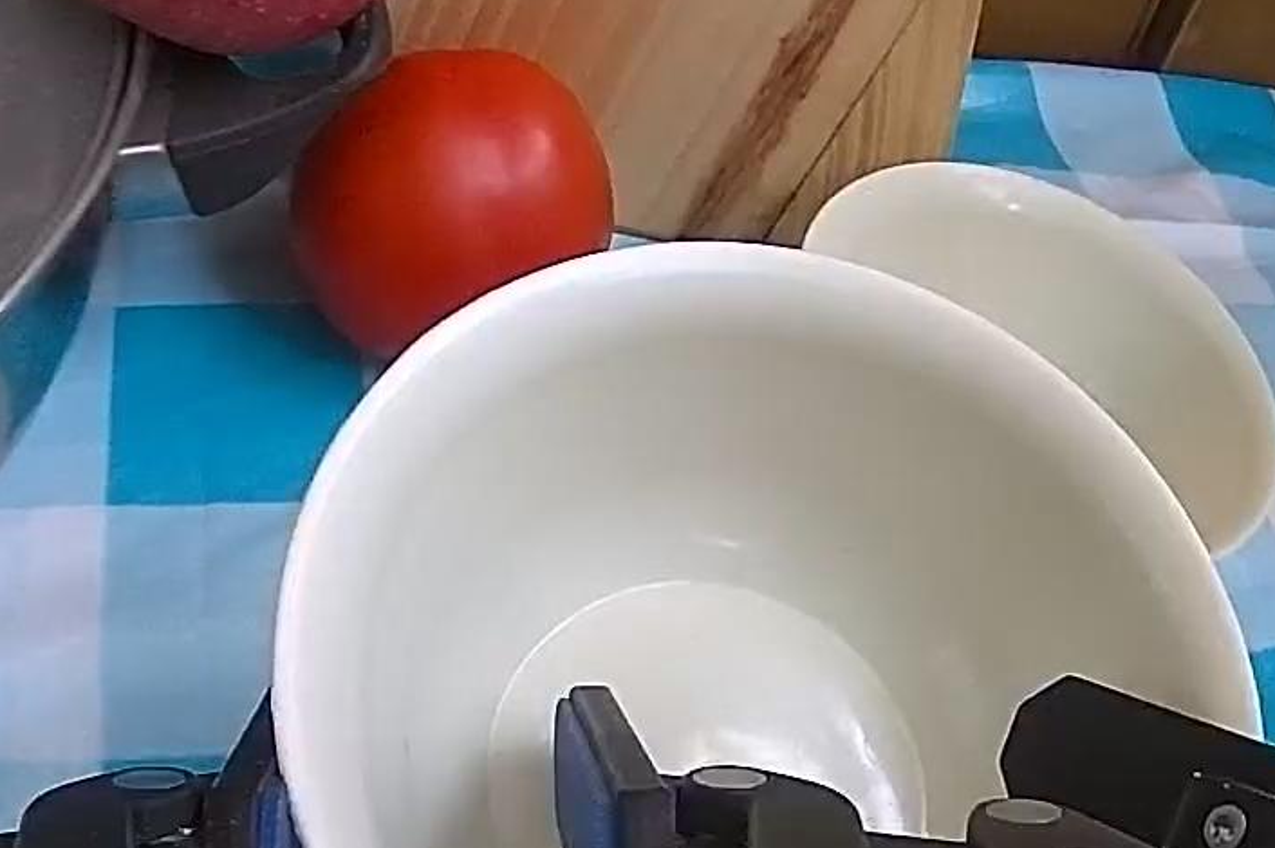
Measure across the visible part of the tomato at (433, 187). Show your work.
Physical size ~ 6.8 cm
Endpoints: (295, 259), (584, 110)
Size in pixels = sqrt((584 - 295)**2 + (259 - 110)**2) = 325 px
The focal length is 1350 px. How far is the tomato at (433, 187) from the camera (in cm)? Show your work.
Distance from the camera = focal length * physical size / size in pixels = 1350 * 6.8 / 325 = 28.2 cm
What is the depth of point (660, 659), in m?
0.170
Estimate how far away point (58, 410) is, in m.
0.280
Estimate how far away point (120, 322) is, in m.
0.299
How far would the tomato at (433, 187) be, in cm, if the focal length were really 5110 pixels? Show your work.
Distance from the camera = focal length * physical size / size in pixels = 5110 * 6.8 / 325 = 106.9 cm
